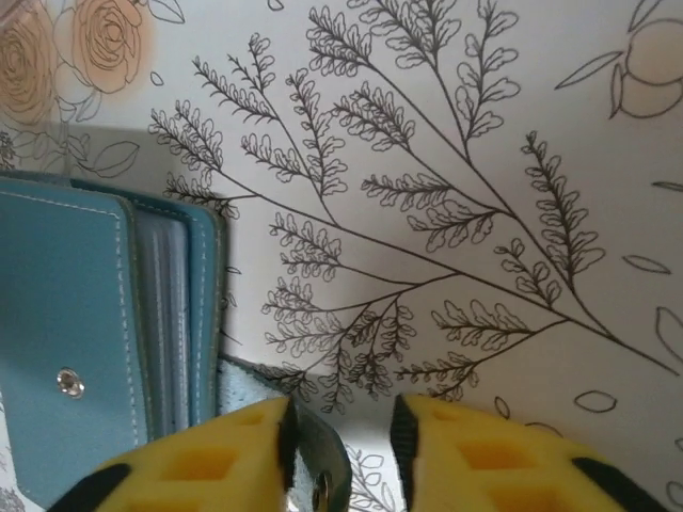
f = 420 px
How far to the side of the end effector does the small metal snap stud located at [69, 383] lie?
Left by 7.4 centimetres.
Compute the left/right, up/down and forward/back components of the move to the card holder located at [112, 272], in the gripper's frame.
Left by 5.3 centimetres; up by 2.9 centimetres; forward by 1.3 centimetres.
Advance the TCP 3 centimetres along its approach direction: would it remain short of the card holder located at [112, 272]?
Nope.
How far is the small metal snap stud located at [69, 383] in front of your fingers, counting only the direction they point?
1.6 centimetres.
